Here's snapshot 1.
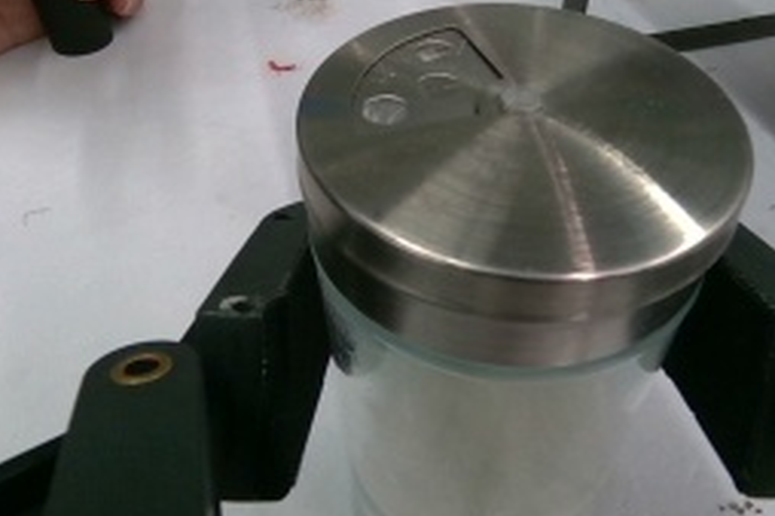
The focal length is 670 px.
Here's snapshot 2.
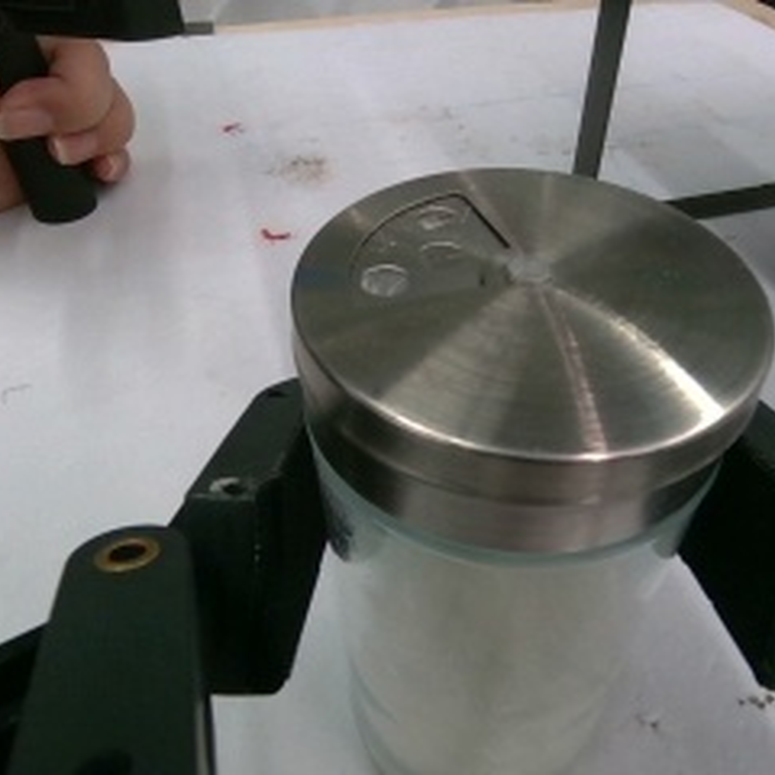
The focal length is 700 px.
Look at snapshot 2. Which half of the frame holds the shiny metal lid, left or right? Right
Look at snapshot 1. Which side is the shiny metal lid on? Right
